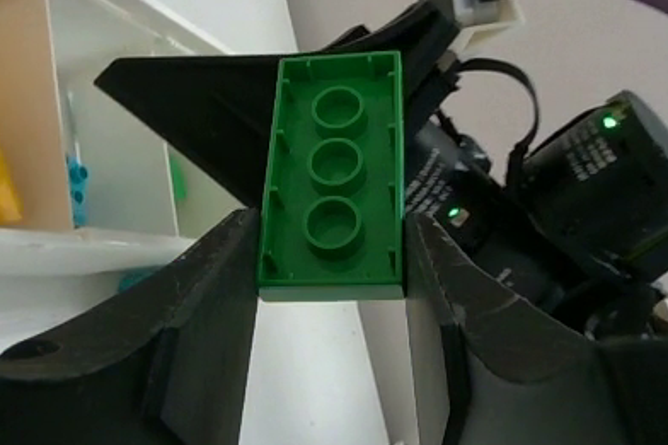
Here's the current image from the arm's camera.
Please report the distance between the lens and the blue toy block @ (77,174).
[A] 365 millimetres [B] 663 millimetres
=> A
